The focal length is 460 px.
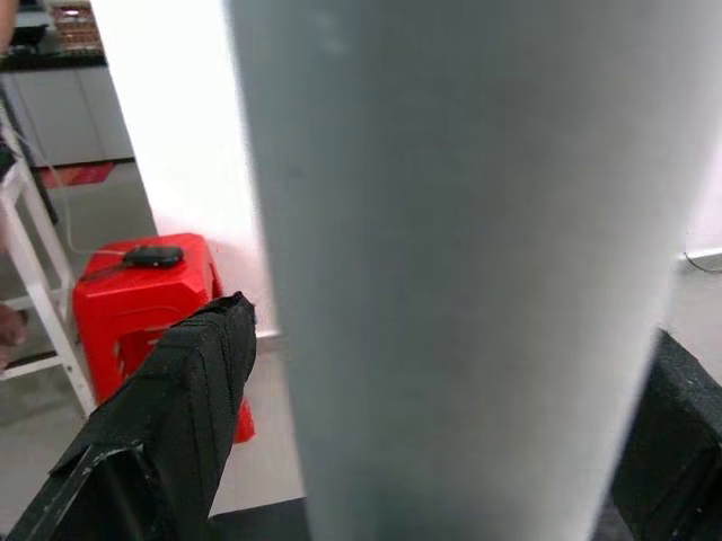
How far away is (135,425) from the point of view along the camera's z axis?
0.06 metres

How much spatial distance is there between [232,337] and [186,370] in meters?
0.02

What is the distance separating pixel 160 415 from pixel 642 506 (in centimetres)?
7.4

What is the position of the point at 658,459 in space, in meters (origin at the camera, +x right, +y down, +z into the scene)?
(0.045, 0.030, 0.069)

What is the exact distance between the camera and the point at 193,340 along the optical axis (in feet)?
0.25

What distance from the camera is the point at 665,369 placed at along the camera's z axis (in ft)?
0.23

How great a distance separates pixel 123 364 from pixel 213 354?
114.6 centimetres

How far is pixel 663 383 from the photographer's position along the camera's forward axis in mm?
70

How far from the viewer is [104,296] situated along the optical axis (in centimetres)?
91.8

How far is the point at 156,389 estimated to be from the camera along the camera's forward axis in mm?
67

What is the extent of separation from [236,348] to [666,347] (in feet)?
0.25

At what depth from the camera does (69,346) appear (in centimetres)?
108.3

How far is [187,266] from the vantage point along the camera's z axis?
1.01m

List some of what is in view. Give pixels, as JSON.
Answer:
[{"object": "leg", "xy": [452, 272]}]

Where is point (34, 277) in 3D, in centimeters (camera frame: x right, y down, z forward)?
(-71.6, 3.6, 98.0)
